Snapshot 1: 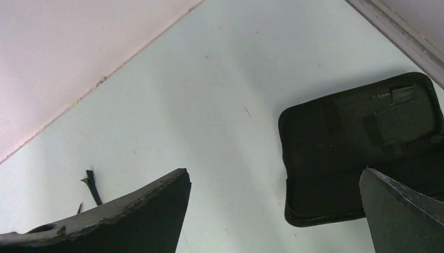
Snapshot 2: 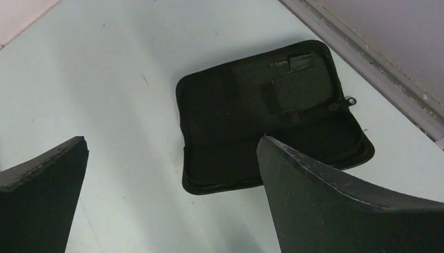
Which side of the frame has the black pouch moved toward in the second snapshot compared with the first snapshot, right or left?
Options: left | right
left

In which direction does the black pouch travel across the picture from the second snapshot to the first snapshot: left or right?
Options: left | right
right

